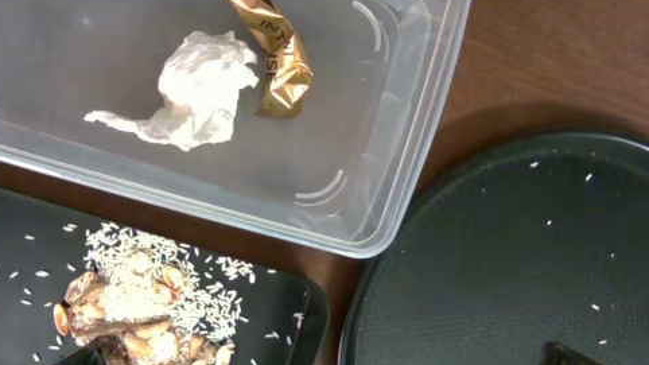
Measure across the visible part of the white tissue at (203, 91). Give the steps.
Real size ≈ 9.6 cm
Endpoints: (142, 139), (254, 52)
Size in the image = sqrt((254 - 142)^2 + (139 - 52)^2) = 142 px
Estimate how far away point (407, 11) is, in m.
0.320
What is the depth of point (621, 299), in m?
0.364
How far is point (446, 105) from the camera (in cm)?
33.7
